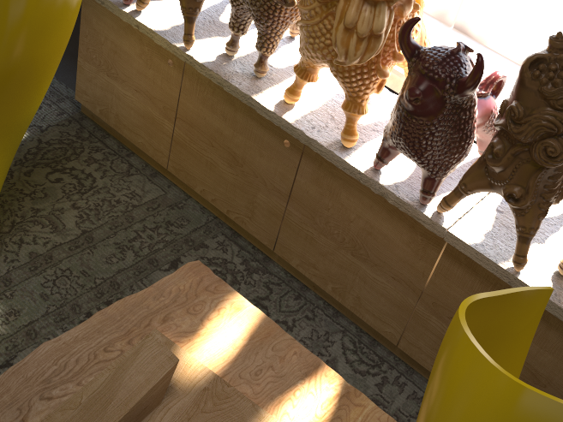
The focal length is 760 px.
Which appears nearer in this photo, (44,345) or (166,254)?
(44,345)

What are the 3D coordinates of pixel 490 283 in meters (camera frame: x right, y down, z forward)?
(0.50, 0.17, 1.79)

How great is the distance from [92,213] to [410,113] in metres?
1.09

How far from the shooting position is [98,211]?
2310 millimetres

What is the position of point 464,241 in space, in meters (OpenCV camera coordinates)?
(0.42, 0.07, 1.74)

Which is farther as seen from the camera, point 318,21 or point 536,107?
point 318,21

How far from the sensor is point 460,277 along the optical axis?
184 cm

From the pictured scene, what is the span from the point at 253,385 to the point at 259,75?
0.87 metres

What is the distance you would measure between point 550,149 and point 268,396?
76cm

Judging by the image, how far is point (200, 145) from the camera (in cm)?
227

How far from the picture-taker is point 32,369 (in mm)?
1520

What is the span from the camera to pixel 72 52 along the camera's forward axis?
2.94 meters

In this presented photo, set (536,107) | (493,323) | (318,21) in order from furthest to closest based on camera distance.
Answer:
1. (318,21)
2. (536,107)
3. (493,323)

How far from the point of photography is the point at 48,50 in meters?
1.70

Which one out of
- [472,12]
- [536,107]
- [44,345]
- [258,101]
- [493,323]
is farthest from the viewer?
[472,12]

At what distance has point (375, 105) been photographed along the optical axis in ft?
6.92

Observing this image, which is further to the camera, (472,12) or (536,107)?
(472,12)

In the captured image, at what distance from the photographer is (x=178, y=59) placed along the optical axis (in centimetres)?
218

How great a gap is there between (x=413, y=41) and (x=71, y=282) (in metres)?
1.12

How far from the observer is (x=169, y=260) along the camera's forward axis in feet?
7.29

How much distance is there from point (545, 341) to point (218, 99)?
1.08 m

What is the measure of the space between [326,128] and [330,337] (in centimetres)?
59

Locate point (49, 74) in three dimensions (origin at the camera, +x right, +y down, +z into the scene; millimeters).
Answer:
(-539, -318, 1786)
